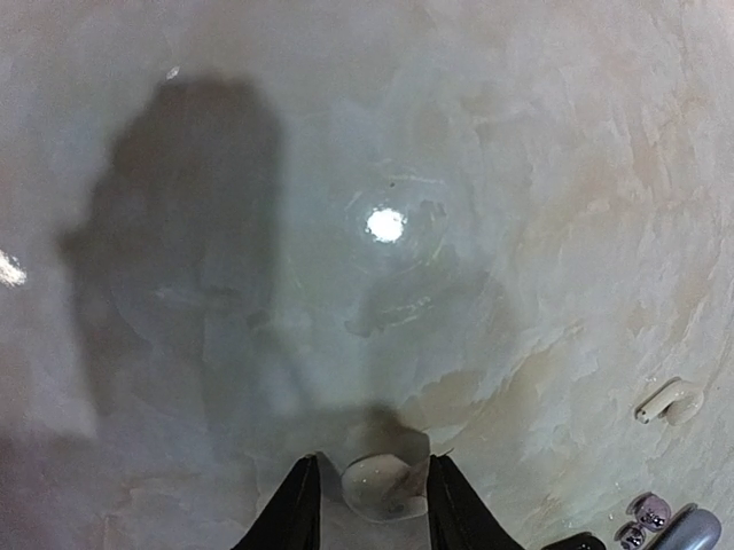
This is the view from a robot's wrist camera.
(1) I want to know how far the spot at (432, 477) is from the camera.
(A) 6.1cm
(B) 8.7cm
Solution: (B) 8.7cm
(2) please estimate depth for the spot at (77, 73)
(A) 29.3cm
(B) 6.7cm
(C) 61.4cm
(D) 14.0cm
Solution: (B) 6.7cm
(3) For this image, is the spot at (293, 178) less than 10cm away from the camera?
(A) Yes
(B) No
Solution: (A) Yes
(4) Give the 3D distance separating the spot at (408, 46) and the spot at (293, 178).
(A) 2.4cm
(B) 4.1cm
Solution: (B) 4.1cm
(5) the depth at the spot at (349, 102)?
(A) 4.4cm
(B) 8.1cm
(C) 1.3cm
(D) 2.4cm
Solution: (B) 8.1cm
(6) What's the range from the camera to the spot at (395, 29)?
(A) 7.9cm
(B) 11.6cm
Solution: (A) 7.9cm
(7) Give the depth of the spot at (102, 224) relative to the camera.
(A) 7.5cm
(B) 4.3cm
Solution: (A) 7.5cm
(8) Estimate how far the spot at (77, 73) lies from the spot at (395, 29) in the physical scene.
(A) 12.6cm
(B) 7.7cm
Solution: (B) 7.7cm
